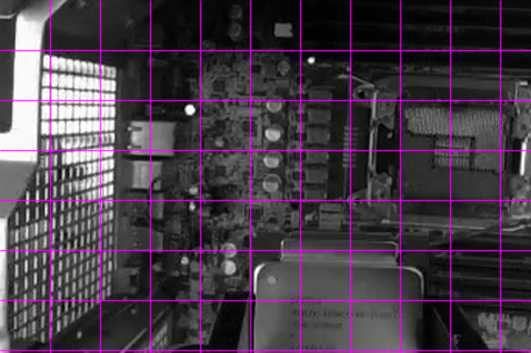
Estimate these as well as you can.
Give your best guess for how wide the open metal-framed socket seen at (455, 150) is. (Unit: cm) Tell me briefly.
Approximately 8.0 cm.

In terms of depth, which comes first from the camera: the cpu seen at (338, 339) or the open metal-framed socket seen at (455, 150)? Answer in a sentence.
I'd say the cpu.

